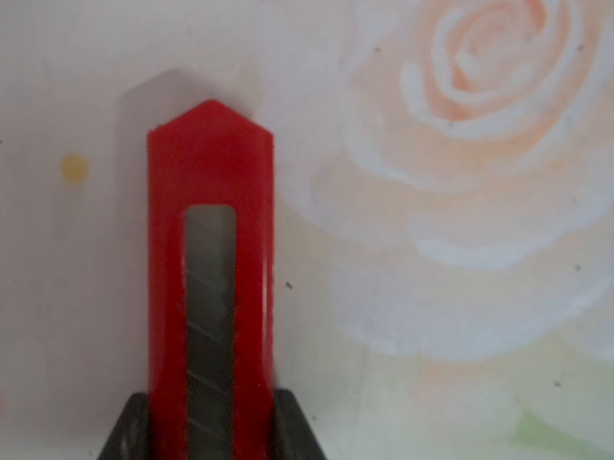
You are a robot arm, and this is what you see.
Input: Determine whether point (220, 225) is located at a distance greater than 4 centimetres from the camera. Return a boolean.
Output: true
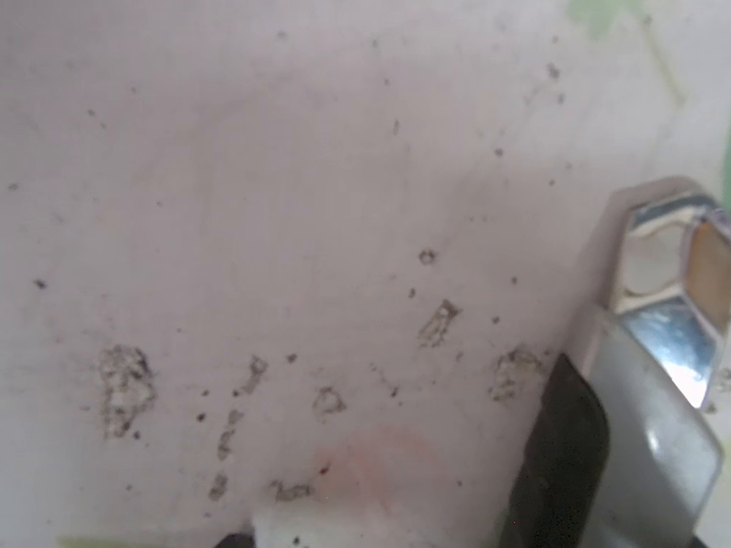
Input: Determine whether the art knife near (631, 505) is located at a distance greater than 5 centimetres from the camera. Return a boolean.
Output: true
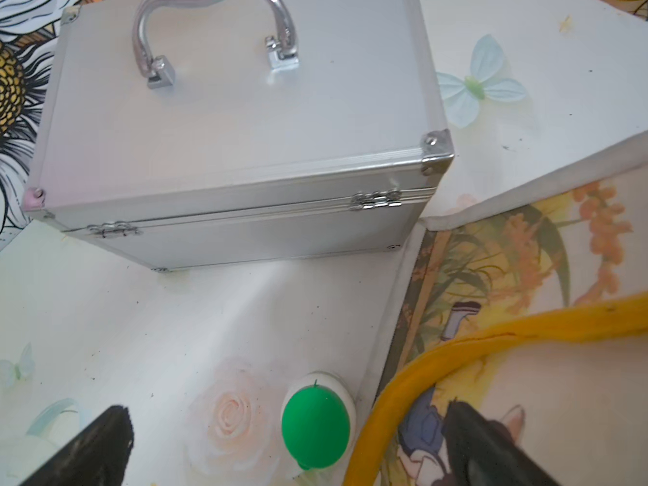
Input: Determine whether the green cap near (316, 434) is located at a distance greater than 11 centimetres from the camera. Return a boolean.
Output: true
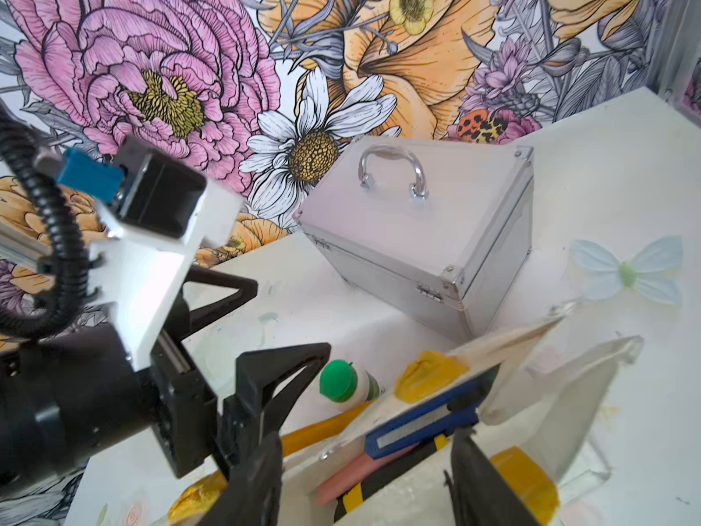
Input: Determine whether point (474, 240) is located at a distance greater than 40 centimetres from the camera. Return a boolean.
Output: false
